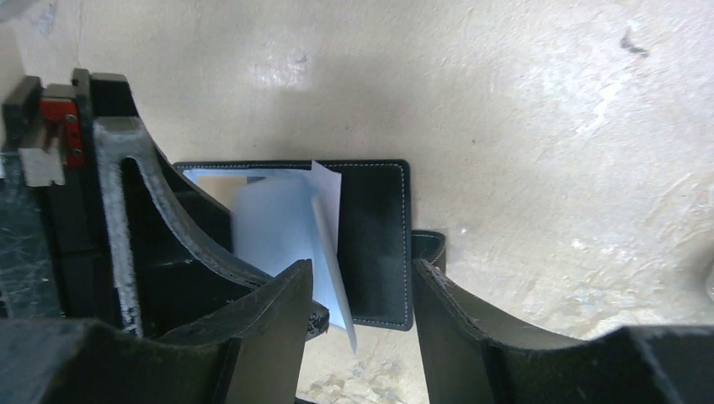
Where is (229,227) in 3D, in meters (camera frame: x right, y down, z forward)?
(-0.067, 0.010, 0.182)

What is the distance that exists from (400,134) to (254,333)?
0.145 metres

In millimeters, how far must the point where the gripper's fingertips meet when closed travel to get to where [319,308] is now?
31

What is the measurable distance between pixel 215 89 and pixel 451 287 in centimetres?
18.8

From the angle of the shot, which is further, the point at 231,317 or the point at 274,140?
the point at 274,140

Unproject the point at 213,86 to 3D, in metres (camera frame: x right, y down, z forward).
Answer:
(-0.092, -0.074, 0.221)

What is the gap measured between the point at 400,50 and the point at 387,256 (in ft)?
0.366

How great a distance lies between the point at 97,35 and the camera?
235 mm

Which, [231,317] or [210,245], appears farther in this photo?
[210,245]

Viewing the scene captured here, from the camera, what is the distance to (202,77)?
22.1cm

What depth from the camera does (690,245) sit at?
0.171 m

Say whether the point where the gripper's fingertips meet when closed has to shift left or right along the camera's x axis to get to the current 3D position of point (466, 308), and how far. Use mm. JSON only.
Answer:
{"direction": "right", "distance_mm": 28}

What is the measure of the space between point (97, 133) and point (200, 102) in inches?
6.39

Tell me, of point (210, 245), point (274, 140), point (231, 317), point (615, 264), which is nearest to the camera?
point (231, 317)

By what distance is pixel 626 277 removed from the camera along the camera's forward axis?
184 mm

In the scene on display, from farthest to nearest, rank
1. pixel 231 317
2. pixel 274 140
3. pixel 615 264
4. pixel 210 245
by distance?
pixel 274 140, pixel 615 264, pixel 210 245, pixel 231 317

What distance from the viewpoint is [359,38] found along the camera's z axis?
189 millimetres

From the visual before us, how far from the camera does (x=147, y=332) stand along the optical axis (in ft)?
0.345

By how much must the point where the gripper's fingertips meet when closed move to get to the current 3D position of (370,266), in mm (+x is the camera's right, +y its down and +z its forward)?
(6, 9, 70)

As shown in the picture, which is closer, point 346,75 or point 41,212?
point 41,212

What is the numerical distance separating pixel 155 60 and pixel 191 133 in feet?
0.162

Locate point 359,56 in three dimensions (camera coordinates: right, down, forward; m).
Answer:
(-0.003, -0.079, 0.192)

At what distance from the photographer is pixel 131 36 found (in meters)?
0.228

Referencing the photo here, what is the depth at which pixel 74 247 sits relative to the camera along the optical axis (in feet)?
0.351

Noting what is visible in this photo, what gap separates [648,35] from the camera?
0.154 meters

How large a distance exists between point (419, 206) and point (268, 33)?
0.421ft

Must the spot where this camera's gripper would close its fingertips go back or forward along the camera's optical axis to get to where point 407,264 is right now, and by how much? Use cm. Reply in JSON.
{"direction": "forward", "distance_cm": 6.1}
